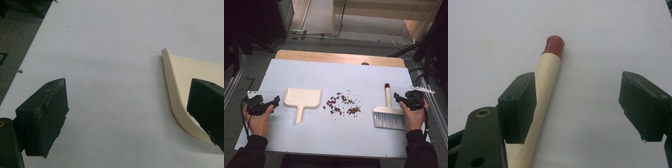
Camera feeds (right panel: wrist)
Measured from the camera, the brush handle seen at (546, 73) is 16cm away.
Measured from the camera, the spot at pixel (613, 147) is 13cm away.
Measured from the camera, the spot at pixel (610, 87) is 16cm away.
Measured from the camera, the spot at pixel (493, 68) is 19cm away.
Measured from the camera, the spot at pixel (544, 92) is 15cm away.
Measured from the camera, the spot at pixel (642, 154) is 12cm away.
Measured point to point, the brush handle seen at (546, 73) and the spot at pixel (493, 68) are 8cm apart.
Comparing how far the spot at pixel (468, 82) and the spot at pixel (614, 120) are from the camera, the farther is the spot at pixel (468, 82).
